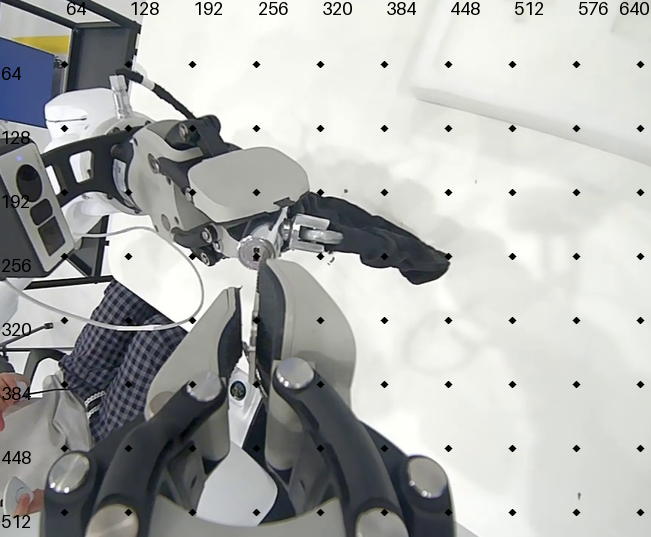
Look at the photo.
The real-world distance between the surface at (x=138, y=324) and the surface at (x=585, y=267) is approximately 84.3 centimetres.
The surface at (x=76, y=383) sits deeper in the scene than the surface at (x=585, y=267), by 46.8 centimetres.
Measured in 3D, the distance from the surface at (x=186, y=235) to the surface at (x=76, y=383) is 87.6 centimetres.
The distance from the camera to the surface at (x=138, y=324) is 81.3 centimetres.
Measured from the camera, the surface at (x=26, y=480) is 61.5 centimetres away.
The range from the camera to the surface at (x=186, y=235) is 20.7 centimetres.
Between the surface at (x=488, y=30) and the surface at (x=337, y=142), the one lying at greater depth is the surface at (x=337, y=142).
